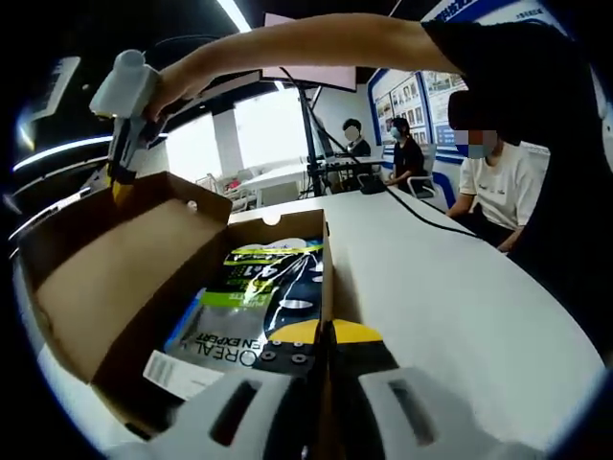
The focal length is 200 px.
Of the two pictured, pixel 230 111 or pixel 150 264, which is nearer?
pixel 150 264

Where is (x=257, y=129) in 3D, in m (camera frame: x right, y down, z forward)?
(-1.455, -2.423, 4.154)

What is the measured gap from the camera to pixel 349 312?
0.213 metres

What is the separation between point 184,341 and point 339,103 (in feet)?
16.623

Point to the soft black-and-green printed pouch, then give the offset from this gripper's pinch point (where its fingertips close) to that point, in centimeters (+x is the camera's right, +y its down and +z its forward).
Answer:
[254,298], offset (-5.3, 0.6, 3.7)

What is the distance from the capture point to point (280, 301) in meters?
0.153

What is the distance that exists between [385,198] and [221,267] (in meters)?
0.525

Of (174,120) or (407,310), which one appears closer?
(407,310)

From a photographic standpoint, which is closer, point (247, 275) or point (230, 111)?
point (247, 275)

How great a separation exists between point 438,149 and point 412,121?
79.6 cm

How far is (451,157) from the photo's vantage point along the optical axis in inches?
77.21

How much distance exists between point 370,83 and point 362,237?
495.7cm

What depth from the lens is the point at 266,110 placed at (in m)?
4.000

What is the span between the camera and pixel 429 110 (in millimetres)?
2040

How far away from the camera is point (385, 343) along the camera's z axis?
0.539 ft

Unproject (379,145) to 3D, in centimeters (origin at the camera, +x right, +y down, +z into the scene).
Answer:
(143.0, -207.3, 430.8)

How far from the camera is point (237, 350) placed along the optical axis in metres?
0.110

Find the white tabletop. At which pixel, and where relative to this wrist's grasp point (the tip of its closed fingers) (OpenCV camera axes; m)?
[460, 288], offset (0.178, 0.019, 0.076)

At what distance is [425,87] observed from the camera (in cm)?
186.2
